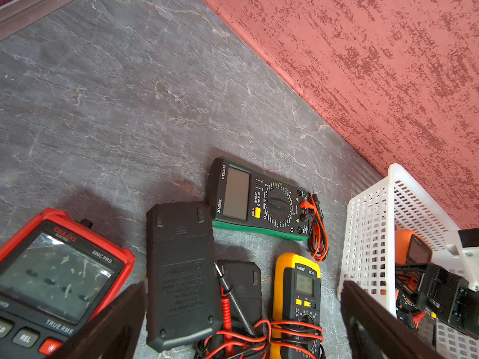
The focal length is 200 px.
gripper lateral delta to the orange multimeter at <414, 248> (millimeters; use signs: + is left)	-313
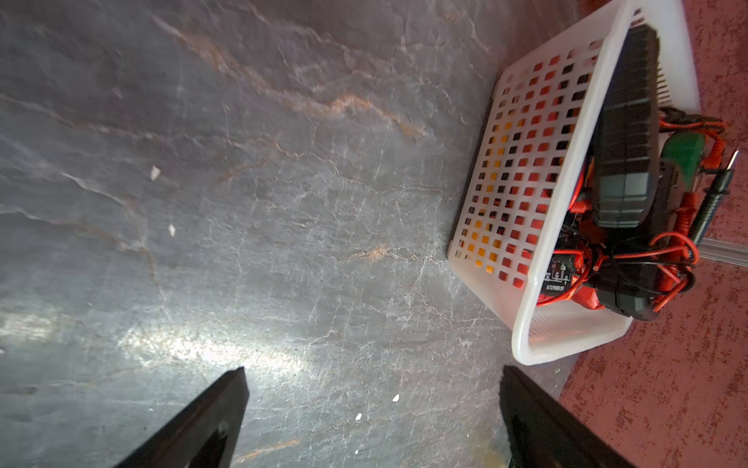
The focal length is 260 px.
gripper lateral delta to the basket at <577, 160> (millimeters; count left as positive)	-125
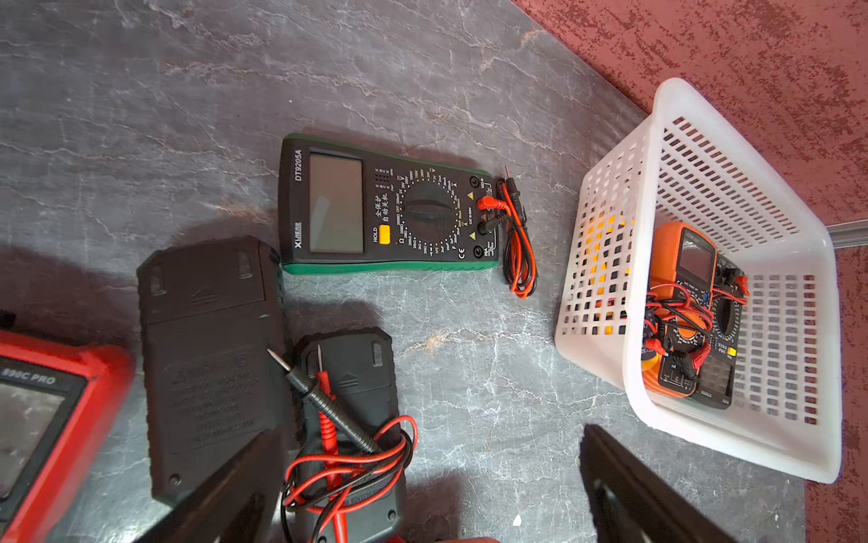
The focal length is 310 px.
gripper lateral delta to the coiled leads at <516, 244> (millimeters; count left as positive)	-76
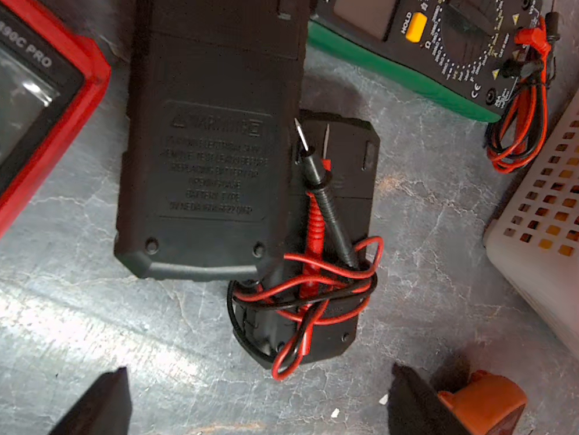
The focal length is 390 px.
gripper lateral delta to the face-down black multimeter at <351, 183> (millimeters; count left as positive)	-47
